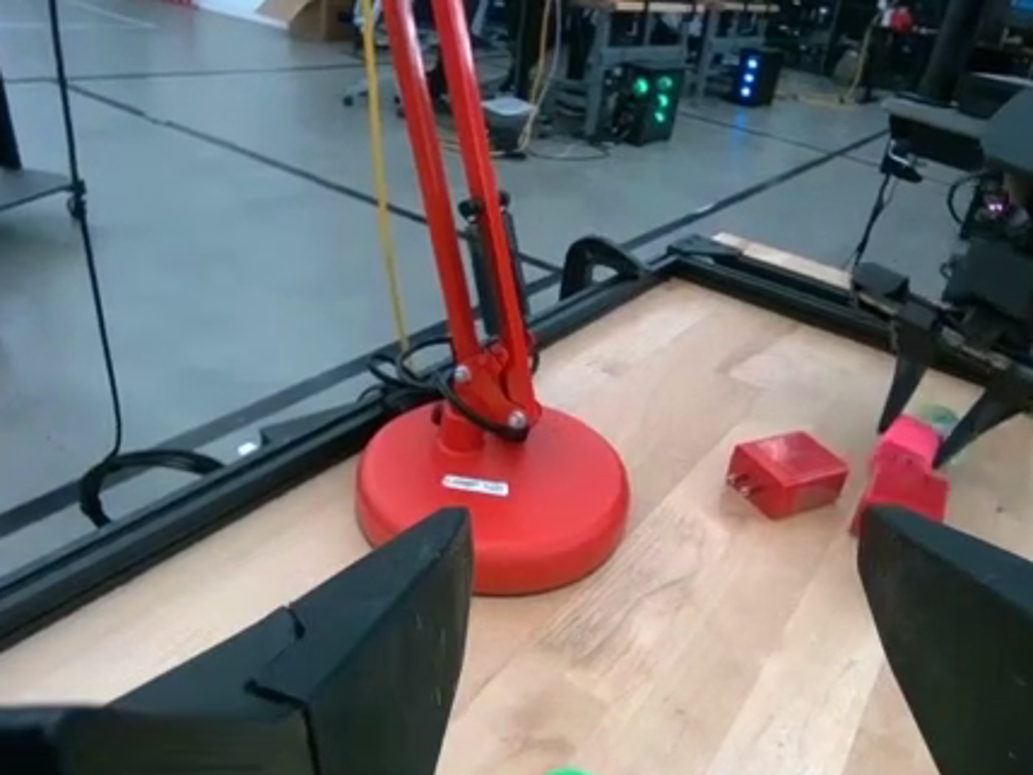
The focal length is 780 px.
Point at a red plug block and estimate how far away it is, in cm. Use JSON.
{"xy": [786, 472], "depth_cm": 45.0}
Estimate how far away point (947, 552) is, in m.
0.09
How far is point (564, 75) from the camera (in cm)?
495.7
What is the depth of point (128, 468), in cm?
146.6
